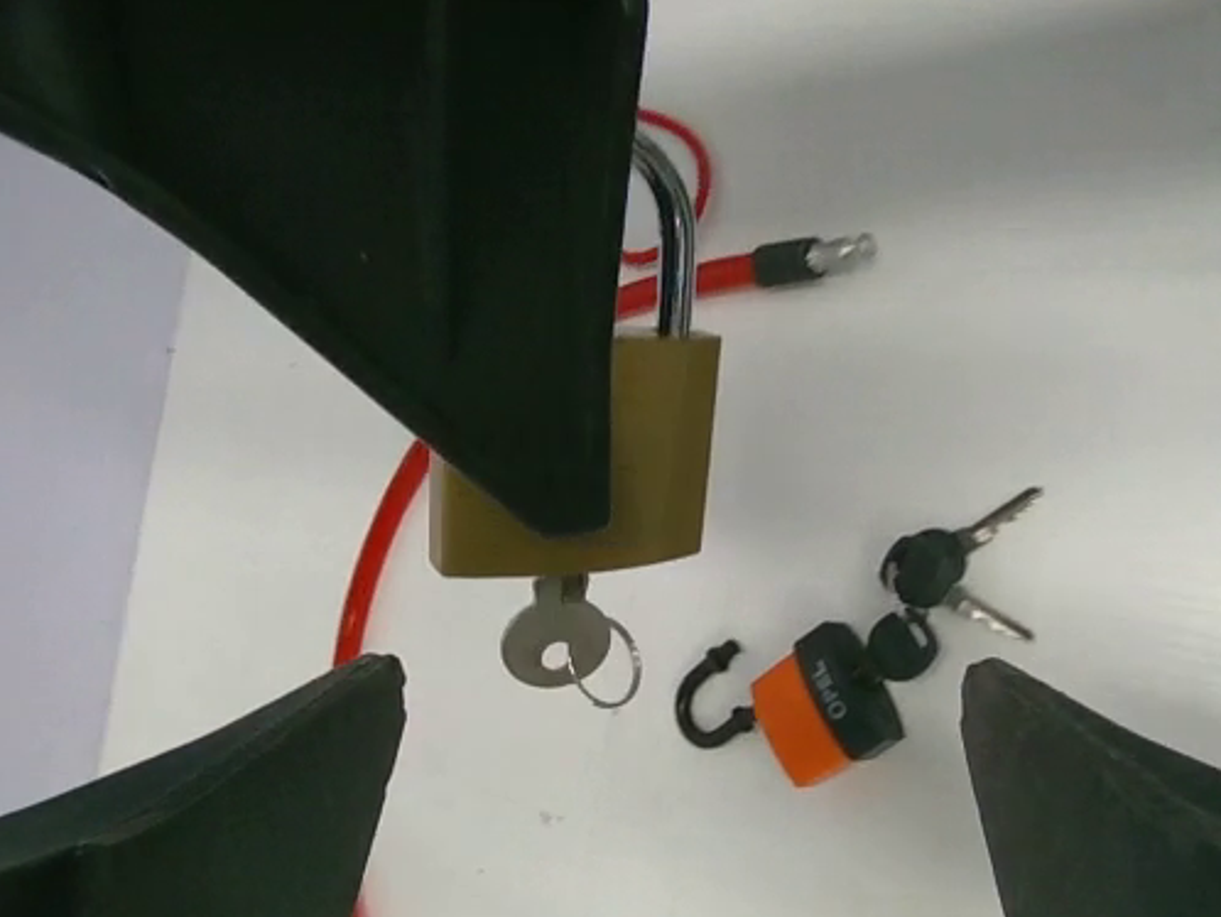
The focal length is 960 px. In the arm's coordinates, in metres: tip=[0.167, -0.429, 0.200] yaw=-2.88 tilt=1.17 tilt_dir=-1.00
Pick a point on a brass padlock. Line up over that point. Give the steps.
Brass padlock: pixel (626, 457)
Spot straight below the gripper: (1027, 709)
Offset right in the image ≈ -0.005 m
Offset up in the image ≈ 0.035 m
Image right, in the arm's axes = (cos(yaw), sin(yaw)) = (cos(-2.88), sin(-2.88)) = (-0.966, -0.259)
Image up, in the arm's axes = (-sin(yaw), cos(yaw)) = (0.259, -0.966)
Move = offset right × image right + offset up × image up = -0.005 × (-0.966, -0.259) + 0.035 × (0.259, -0.966) = (0.014, -0.033) m
Target = tip + move = (0.167, -0.429) + (0.014, -0.033) = (0.181, -0.462) m
Length of the move = √(0.014² + (-0.033)²) = 0.036 m
Lined up already (within 0.02 m)? 0.036 ≥ 0.02, so no
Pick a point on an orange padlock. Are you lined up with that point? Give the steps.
Orange padlock: pixel (825, 702)
Spot straight below the gripper: (1027, 709)
Offset right in the image ≈ -0.060 m
Offset up in the image ≈ 0.003 m
Image right, in the arm's axes = (cos(yaw), sin(yaw)) = (cos(-2.88), sin(-2.88)) = (-0.966, -0.259)
Image up, in the arm's axes = (-sin(yaw), cos(yaw)) = (0.259, -0.966)
Move = offset right × image right + offset up × image up = -0.060 × (-0.966, -0.259) + 0.003 × (0.259, -0.966) = (0.059, 0.013) m
Target = tip + move = (0.167, -0.429) + (0.059, 0.013) = (0.226, -0.416) m
Length of the move = √(0.059² + 0.013²) = 0.060 m
Lined up (within 0.02 m)? 0.060 ≥ 0.02, so no
